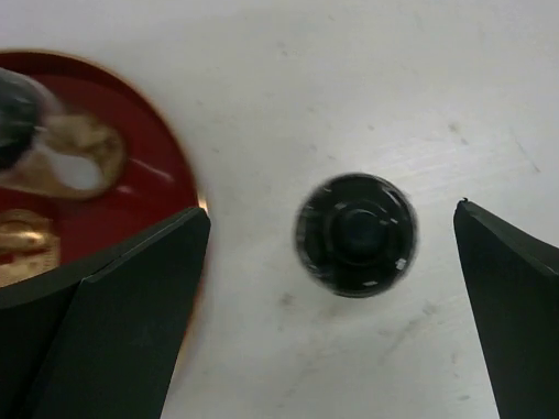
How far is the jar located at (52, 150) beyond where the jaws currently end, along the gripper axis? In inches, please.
The fingertips would draw even with the jar located at (52, 150) after a forward move of 3.2 inches.

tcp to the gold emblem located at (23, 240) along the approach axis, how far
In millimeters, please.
To be level with the gold emblem located at (23, 240), the gripper must still advance 73 millimeters.

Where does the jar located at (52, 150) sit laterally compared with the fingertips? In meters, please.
To line the gripper up with the jar located at (52, 150), it needs to move 0.162 meters left.

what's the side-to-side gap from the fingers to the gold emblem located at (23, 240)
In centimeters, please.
The horizontal offset in the image from the tool tip to the gold emblem located at (23, 240) is 22.4 centimeters left.

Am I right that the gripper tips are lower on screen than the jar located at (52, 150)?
Yes.

